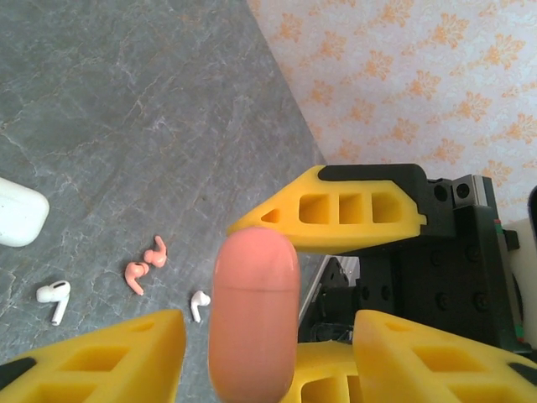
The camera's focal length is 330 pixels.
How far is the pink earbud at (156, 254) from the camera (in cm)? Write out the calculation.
Actual span ≈ 2.4 cm
Endpoints: (150, 264), (164, 244)
Span in the image = √((164 - 150)² + (264 - 244)²) = 24 px
Distance from the camera = focal length × actual span / span in the image = 330 × 2.4 / 24 = 33.0 cm
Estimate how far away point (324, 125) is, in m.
0.730
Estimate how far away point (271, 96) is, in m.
0.598
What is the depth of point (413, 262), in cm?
13.9
